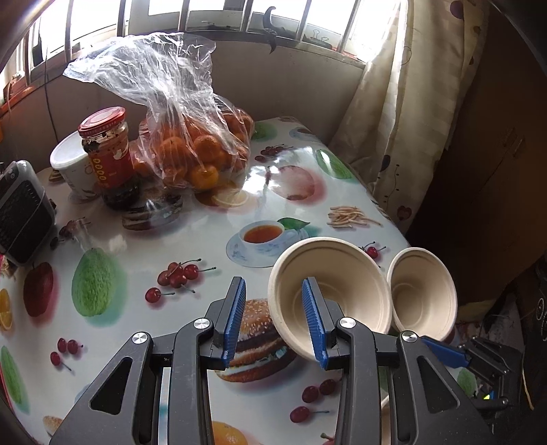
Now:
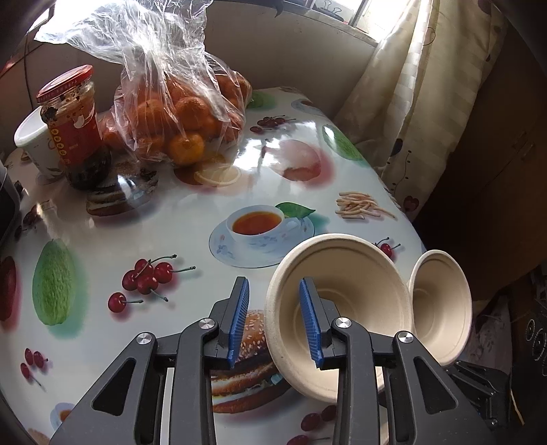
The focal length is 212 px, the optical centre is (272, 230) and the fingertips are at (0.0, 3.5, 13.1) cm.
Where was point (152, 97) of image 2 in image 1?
[175, 135]
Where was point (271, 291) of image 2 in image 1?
[271, 284]
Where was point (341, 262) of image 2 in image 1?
[328, 259]
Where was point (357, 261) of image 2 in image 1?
[341, 258]
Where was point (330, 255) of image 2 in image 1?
[317, 254]
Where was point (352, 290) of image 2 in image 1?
[339, 283]
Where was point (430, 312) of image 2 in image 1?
[418, 303]
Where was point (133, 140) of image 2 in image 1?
[160, 170]
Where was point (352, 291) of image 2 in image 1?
[339, 283]
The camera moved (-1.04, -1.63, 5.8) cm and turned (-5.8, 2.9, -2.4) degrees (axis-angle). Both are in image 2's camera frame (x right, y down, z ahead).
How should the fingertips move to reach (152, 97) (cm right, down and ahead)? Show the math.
Same point in image 1: (175, 135)
Lens distortion: too large to triangulate
Depth ~ 16.6 cm
Right of the camera ~ -12.9 cm
Down from the camera ~ -14.3 cm
From the fingertips = (right, down, depth) - fingertips = (-12.9, -14.3, 16.6) - (0.0, 3.5, 13.1) = (-12.9, -17.8, 3.5) cm
Between the fingers? no
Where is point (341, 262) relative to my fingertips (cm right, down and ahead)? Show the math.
Same point in image 1: (328, 259)
Lens distortion: small
Without the rotation = (328, 259) rotated by (5.8, -2.9, 2.4) degrees = (315, 239)
Disparity in x = 315 - 341 = -26 px
Pixels from centre = 315 - 272 = 43 px
Depth = (focal length * move right - pixels from centre * move ahead) / disparity = (212 * (-1.04) - 43 * 5.8) / (-26) = (-220.48 - 249.4) / (-26) = -469.88 / (-26) = 18.1 cm
Right of the camera ~ 6.1 cm
Down from the camera ~ 2.8 cm
From the fingertips = (right, down, depth) - fingertips = (6.1, 2.8, 18.1) - (0.0, 3.5, 13.1) = (6.1, -0.7, 5.0) cm
Between the fingers? no
